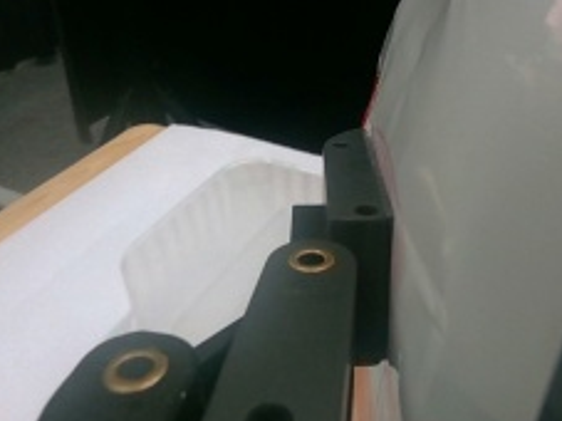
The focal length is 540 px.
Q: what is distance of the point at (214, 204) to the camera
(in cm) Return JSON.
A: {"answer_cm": 36.8}
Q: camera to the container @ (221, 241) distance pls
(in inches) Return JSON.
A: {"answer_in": 14.8}
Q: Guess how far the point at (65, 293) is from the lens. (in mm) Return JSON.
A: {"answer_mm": 417}
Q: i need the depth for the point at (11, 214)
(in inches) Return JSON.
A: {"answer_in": 20.3}
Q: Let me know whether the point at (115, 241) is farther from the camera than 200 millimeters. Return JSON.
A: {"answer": true}
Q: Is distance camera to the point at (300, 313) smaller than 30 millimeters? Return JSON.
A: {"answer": false}
